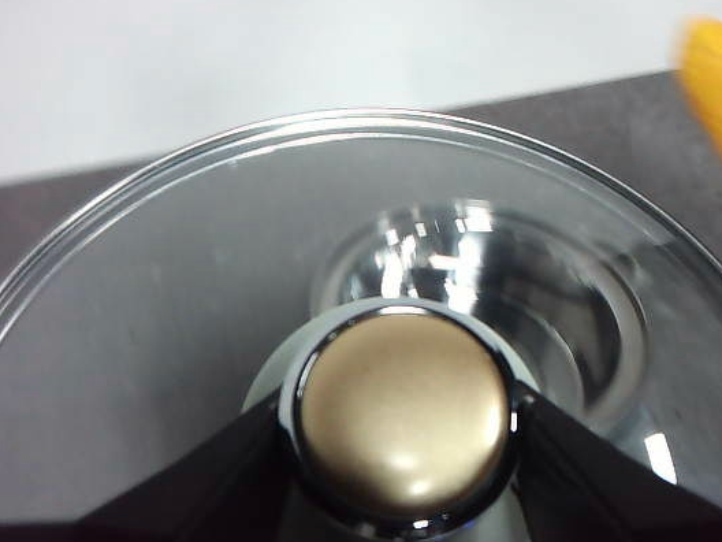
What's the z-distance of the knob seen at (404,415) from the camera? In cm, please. 10.4
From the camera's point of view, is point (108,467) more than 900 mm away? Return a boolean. False
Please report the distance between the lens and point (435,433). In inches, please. 4.1
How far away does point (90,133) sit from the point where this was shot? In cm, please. 73.9
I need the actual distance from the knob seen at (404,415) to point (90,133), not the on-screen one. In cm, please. 73.2
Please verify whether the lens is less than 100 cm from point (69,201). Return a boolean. True
